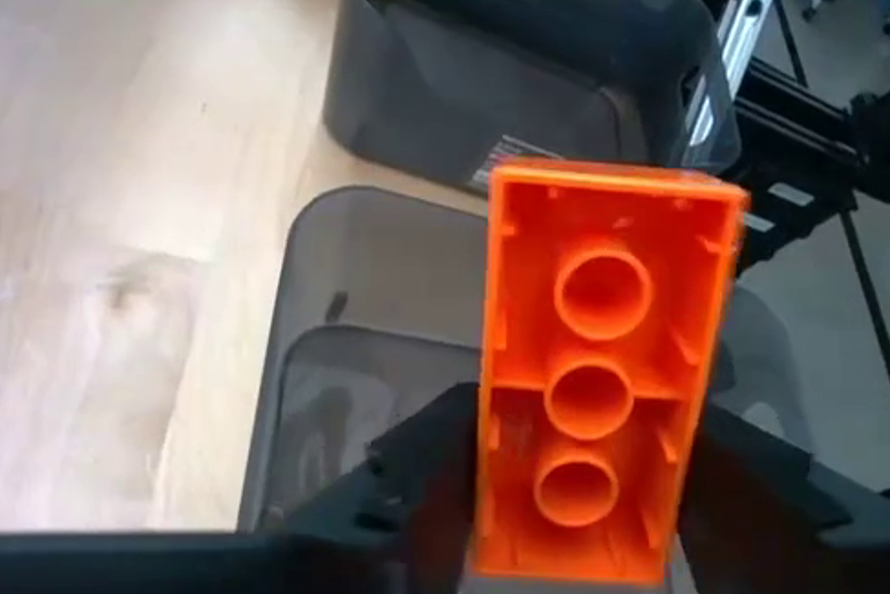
Do you know how far the fingertips are from the orange block @ x=613, y=234?
A) 72 mm
B) 41 mm
C) 23 mm
D) 13 mm
Answer: B
